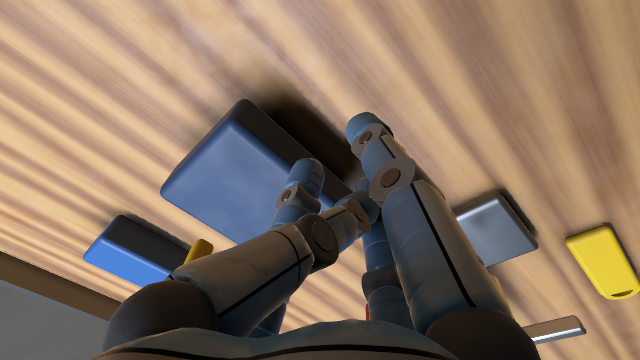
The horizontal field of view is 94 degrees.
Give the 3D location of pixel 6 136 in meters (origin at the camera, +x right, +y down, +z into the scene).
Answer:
(-0.372, -0.052, 0.354)

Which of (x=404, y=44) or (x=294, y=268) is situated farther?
(x=404, y=44)

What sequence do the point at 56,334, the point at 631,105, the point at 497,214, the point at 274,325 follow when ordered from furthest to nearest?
the point at 56,334, the point at 497,214, the point at 631,105, the point at 274,325

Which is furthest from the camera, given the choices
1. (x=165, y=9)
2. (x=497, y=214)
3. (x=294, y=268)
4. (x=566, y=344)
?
(x=566, y=344)

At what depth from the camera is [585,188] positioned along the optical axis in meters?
0.340

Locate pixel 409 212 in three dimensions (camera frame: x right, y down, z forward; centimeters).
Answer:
(1.9, 0.7, 6.5)

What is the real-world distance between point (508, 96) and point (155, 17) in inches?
12.78

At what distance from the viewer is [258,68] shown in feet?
0.915

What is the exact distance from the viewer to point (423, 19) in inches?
9.56

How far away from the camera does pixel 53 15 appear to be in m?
0.262

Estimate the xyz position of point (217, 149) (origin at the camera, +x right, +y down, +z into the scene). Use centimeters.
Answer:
(-8.6, -2.6, 25.0)

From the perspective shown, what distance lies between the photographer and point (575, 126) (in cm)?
29.2

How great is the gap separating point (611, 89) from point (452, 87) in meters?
0.139

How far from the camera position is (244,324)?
0.169 ft

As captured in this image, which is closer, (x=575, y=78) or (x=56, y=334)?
(x=575, y=78)

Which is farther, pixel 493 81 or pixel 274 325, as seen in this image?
pixel 493 81

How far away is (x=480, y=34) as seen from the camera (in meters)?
0.247

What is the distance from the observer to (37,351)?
234.8cm

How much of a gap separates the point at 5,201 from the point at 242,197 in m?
0.410

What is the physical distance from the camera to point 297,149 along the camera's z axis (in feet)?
0.929

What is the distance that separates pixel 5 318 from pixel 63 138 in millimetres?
3113

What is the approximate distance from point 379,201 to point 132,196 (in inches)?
16.78

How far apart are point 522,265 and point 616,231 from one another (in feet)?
0.380
